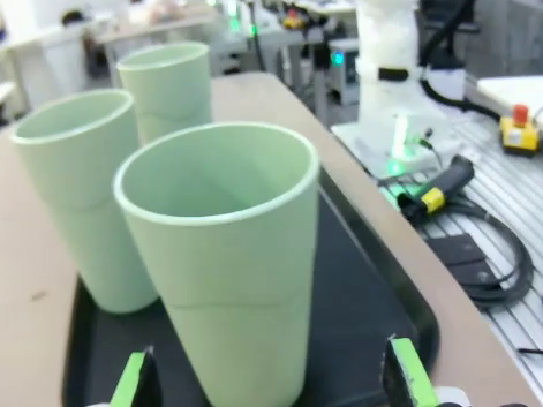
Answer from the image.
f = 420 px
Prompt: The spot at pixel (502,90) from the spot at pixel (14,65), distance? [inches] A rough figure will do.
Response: ~143in.

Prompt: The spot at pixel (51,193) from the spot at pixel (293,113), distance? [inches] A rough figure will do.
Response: ~18in.

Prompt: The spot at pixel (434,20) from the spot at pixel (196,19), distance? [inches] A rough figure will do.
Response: ~86in.

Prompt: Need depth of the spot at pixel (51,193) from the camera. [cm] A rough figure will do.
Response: ~25cm.

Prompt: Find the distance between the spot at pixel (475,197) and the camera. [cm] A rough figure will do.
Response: ~68cm.

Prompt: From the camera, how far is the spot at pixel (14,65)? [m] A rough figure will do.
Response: ~3.07m.

